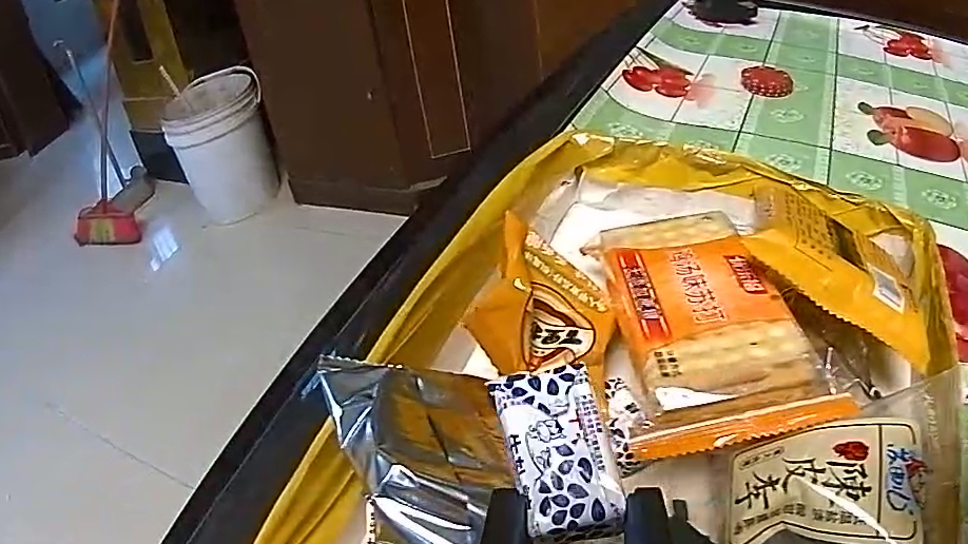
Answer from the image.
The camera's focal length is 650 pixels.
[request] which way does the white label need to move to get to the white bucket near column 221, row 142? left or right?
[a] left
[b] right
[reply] [a]
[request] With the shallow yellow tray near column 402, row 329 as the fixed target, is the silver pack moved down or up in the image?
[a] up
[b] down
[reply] [a]
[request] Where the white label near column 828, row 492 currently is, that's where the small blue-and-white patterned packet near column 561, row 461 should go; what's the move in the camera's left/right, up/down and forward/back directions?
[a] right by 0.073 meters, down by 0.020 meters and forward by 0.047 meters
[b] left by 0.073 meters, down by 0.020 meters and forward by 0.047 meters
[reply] [a]
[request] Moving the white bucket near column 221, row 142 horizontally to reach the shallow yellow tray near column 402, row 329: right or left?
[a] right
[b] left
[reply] [a]
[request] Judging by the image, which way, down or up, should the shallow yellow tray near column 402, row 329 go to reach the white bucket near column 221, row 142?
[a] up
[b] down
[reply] [a]
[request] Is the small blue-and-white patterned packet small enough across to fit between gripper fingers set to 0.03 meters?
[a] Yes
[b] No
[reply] [a]
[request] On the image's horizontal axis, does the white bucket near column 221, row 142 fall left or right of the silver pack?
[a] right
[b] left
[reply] [b]
